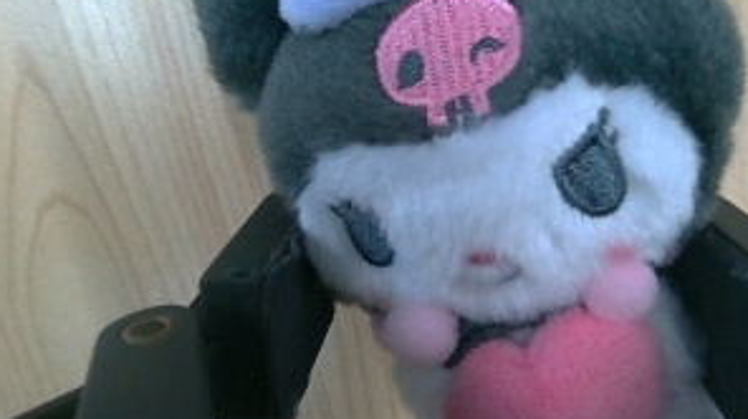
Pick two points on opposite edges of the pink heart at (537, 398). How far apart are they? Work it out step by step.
Physical span ~ 2.9 cm
Edges: (446, 398), (663, 398)
Apparent span = 663 - 446 = 217 px
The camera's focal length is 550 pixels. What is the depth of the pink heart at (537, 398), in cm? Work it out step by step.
Depth = focal length * physical span / apparent span = 550 * 2.9 / 217 = 7.4 cm
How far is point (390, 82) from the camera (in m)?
0.07
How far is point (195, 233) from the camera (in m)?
0.12
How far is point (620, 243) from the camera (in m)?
0.07
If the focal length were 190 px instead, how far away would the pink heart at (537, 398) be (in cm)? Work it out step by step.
Depth = focal length * physical span / apparent span = 190 * 2.9 / 217 = 2.5 cm
